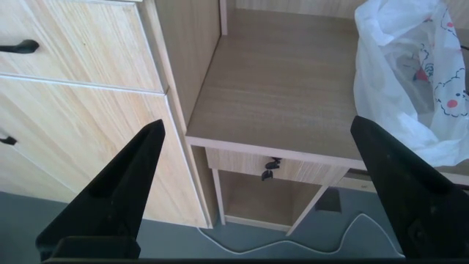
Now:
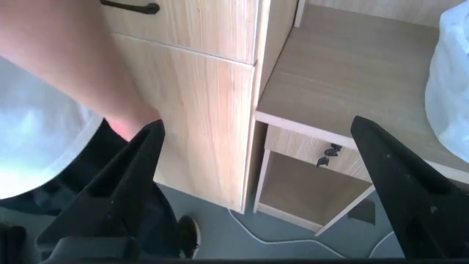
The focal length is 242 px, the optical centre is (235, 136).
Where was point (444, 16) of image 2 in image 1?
[357, 12]
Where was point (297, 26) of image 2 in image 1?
[224, 34]
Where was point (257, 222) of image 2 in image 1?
[228, 234]
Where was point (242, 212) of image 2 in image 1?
[210, 227]
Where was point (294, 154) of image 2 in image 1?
[240, 170]
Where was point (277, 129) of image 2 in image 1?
[214, 150]
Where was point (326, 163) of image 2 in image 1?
[270, 175]
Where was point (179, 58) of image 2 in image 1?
[84, 94]
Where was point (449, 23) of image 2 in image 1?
[363, 18]
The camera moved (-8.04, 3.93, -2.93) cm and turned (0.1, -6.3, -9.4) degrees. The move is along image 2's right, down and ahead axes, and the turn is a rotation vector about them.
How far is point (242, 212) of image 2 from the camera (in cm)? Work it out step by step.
Match in image 1: (210, 227)
Lens distortion: small
Without the rotation = (210, 227) rotated by (-0.1, 6.3, 9.4) degrees = (222, 224)
Disparity in x = 222 − 242 = -20 px
Pixels from centre = 222 − 235 = -13 px
Depth = (focal length × move right − pixels from centre × move ahead) ÷ disparity = (242 × (-8.04) − (-13) × (-2.93)) ÷ (-20) = (-1945.68 − 38.09) ÷ (-20) = -1983.77 ÷ (-20) = 99.2 cm
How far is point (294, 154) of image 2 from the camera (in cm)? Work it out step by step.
Match in image 1: (240, 170)
Lens distortion: small
Without the rotation = (240, 170) rotated by (-0.1, 6.3, 9.4) degrees = (261, 173)
Disparity in x = 261 − 294 = -33 px
Pixels from centre = 261 − 235 = 26 px
Depth = (focal length × move right − pixels from centre × move ahead) ÷ disparity = (242 × (-8.04) − 26 × (-2.93)) ÷ (-33) = (-1945.68 − (-76.18)) ÷ (-33) = -1869.5 ÷ (-33) = 56.7 cm
